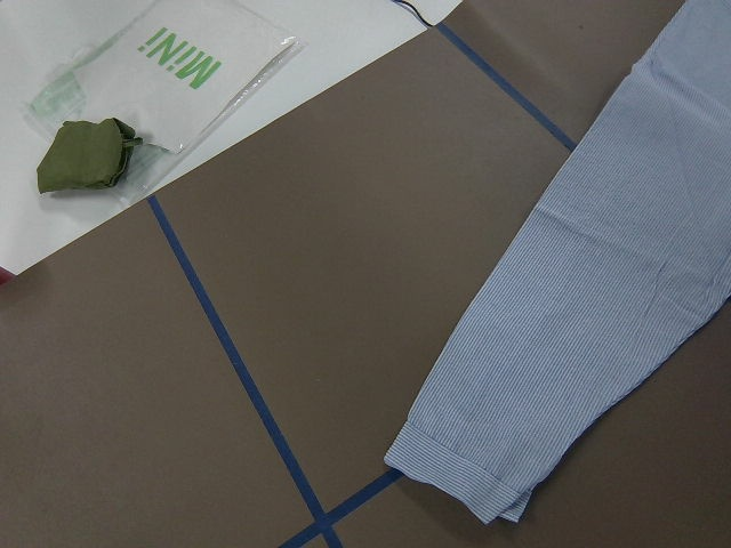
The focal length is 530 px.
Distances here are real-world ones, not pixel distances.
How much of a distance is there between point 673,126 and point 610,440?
12.83 inches

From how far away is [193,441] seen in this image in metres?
0.48

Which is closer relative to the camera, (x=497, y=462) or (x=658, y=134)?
(x=497, y=462)

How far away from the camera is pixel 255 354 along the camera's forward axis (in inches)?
20.00

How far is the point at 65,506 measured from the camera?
476mm

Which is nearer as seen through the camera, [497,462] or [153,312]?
[497,462]

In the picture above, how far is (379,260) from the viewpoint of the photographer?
529 millimetres

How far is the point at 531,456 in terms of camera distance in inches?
16.79

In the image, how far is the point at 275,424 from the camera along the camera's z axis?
0.48m

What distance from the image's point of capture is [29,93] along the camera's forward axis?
854 mm

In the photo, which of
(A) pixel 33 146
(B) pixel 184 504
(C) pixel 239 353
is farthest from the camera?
(A) pixel 33 146

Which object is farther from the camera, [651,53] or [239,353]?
[651,53]

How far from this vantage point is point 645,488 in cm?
41.4

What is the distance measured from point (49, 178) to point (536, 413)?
69.5 cm

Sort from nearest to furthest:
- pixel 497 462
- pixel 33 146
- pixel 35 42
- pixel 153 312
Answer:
pixel 497 462, pixel 153 312, pixel 33 146, pixel 35 42

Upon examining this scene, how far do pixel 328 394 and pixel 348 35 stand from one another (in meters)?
0.57

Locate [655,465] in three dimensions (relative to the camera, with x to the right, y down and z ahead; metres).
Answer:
(0.229, 0.149, 0.419)

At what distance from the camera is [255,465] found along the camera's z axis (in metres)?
0.47

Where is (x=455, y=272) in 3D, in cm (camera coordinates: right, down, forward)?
(8.6, -0.5, 51.2)

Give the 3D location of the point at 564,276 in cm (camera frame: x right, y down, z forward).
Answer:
(18.4, 0.0, 49.2)

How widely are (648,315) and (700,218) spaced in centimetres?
11.4

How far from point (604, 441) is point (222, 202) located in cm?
44.1

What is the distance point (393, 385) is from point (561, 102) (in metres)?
0.35
